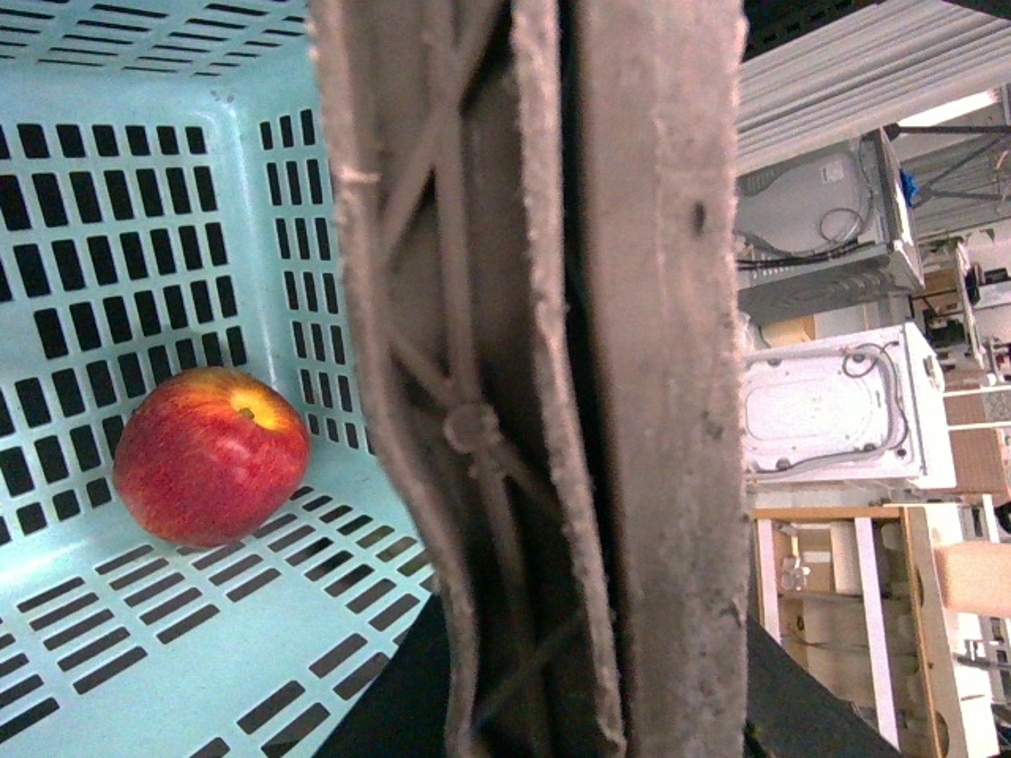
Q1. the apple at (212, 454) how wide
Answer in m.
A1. about 0.072 m

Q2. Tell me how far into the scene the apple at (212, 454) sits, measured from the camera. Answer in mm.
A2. about 242 mm

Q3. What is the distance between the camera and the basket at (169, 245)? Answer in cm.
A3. about 29.3 cm

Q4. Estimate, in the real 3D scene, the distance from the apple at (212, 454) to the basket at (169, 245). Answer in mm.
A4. about 114 mm

